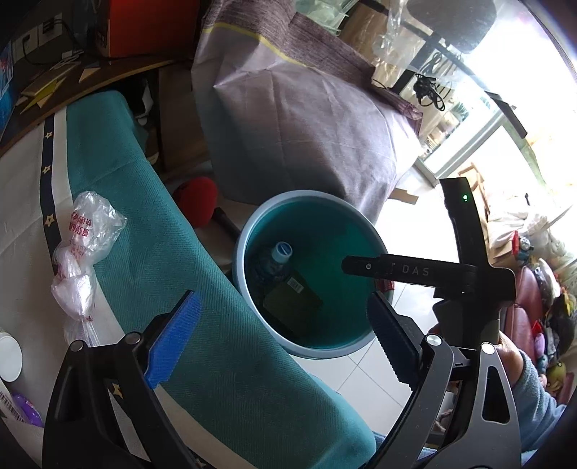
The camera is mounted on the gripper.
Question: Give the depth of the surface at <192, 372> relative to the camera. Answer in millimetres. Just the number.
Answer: 136

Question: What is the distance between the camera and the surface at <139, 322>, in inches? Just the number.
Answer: 5.4

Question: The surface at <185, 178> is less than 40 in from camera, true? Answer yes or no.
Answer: yes

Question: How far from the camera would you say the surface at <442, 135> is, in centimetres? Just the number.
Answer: 116.9

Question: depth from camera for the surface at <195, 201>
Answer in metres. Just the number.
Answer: 0.598

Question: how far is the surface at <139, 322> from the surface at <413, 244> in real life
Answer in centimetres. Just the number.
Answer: 119.7

